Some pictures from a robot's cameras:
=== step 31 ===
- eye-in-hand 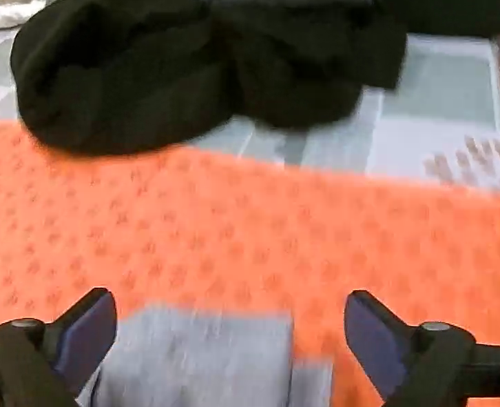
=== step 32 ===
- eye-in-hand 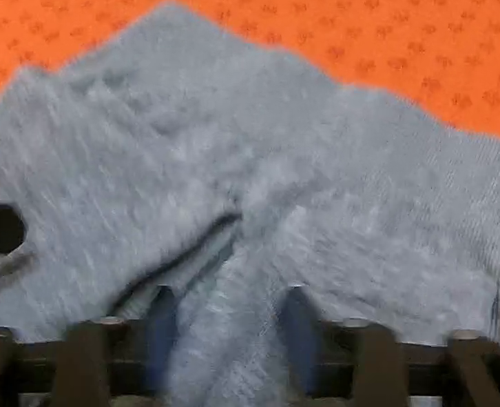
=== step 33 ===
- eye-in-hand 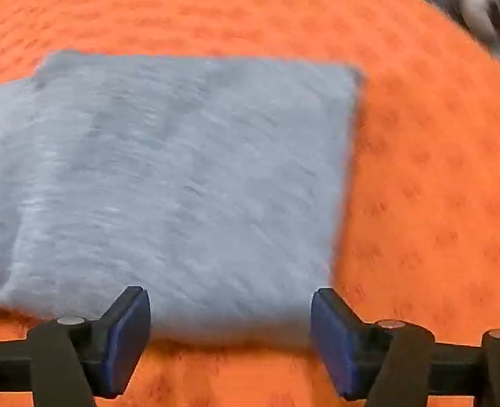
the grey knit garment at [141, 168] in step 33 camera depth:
219mm
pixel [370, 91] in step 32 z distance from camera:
227mm
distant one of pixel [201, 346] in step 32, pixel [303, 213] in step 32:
pixel [303, 213] in step 32
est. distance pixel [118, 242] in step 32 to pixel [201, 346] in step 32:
56mm
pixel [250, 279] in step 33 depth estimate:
187mm
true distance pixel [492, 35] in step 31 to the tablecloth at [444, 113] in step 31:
127mm
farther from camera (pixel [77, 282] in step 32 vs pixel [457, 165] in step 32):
pixel [457, 165] in step 32
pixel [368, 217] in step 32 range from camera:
188mm
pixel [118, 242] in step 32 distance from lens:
180mm
